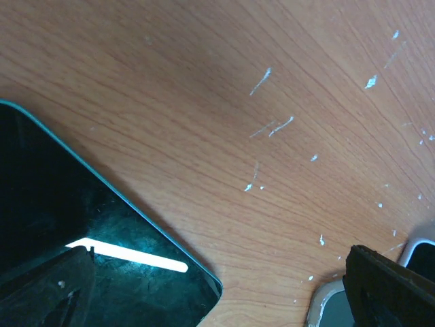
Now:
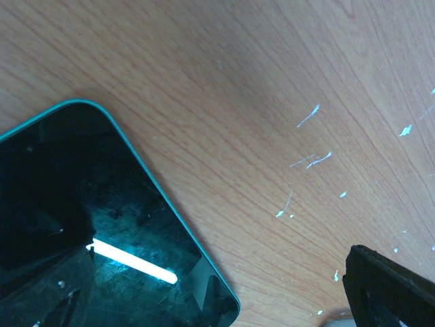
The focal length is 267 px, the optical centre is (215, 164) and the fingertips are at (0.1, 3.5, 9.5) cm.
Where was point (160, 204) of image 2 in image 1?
[108, 196]
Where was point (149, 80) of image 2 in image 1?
[71, 68]
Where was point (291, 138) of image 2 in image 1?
[245, 108]
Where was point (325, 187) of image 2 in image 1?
[293, 152]
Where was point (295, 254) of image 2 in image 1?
[273, 225]
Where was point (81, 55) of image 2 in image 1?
out of view
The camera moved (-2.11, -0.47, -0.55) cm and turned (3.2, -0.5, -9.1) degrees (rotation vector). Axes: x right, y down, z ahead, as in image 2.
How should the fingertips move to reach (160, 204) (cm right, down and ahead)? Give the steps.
In image 1: (108, 196)
Lens distortion: small
With the camera's turn undone = (108, 196) rotated by (-3.2, 0.5, 9.1) degrees = (105, 194)
Shift in x = 105 - 160 = -55 px
Pixels from centre = 105 - 215 = -110 px
Depth = (focal length · move right - pixels from centre · move ahead) / shift = (267 · (-2.11) - (-110) · (-0.55)) / (-55) = (-563.37 - 60.5) / (-55) = -623.87 / (-55) = 11.3 cm
Right of the camera = (x - centre x) · depth / focal length = (160 - 215) · 11.3 / 267 = -2.3 cm
Down from the camera = (y - centre y) · depth / focal length = (204 - 164) · 11.3 / 267 = 1.7 cm
Offset = (right, down, depth) - fingertips = (-2.3, 1.7, 11.3) - (0.1, 3.5, 9.5) = (-2.4, -1.8, 1.8) cm
Between the fingers? no
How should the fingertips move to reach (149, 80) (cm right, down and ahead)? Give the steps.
In image 1: (71, 68)
Lens distortion: small
With the camera's turn undone = (71, 68) rotated by (-3.2, 0.5, 9.1) degrees = (92, 64)
Shift in x = 92 - 149 = -57 px
Pixels from centre = 92 - 215 = -123 px
Depth = (focal length · move right - pixels from centre · move ahead) / shift = (267 · (-2.11) - (-123) · (-0.55)) / (-57) = (-563.37 - 67.65) / (-57) = -631.02 / (-57) = 11.1 cm
Right of the camera = (x - centre x) · depth / focal length = (149 - 215) · 11.1 / 267 = -2.7 cm
Down from the camera = (y - centre y) · depth / focal length = (80 - 164) · 11.1 / 267 = -3.5 cm
Offset = (right, down, depth) - fingertips = (-2.7, -3.5, 11.1) - (0.1, 3.5, 9.5) = (-2.8, -7.0, 1.6) cm
Between the fingers? no
